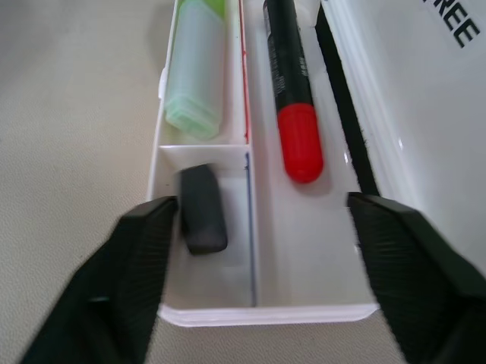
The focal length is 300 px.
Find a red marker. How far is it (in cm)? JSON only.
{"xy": [291, 98], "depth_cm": 14.3}
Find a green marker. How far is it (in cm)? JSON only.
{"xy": [197, 64], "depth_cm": 14.8}
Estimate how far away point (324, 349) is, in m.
0.109
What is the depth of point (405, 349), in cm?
6.7
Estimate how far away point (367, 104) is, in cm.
13.1
